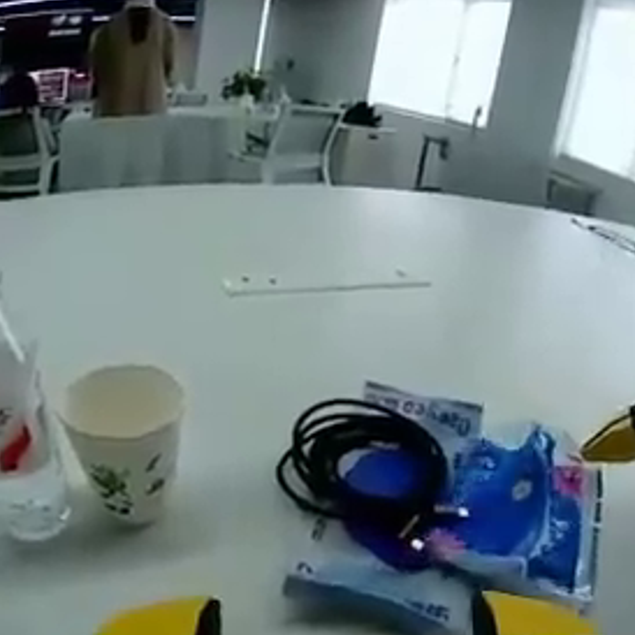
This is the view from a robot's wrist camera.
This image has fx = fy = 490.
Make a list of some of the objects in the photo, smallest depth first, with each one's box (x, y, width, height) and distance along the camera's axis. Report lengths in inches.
1. white paper cup: [60, 366, 125, 160], 10.7 in
2. blue plastic packet: [426, 424, 177, 186], 11.2 in
3. coiled black cable: [276, 399, 174, 139], 13.4 in
4. white office chair: [234, 104, 107, 79], 96.3 in
5. green potted plant: [220, 70, 49, 34], 121.2 in

